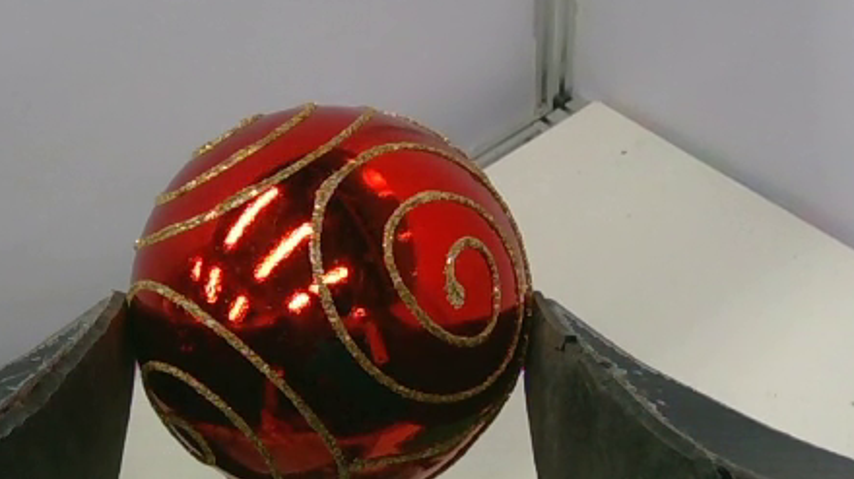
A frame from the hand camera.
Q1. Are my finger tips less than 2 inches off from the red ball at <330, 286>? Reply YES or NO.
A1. YES

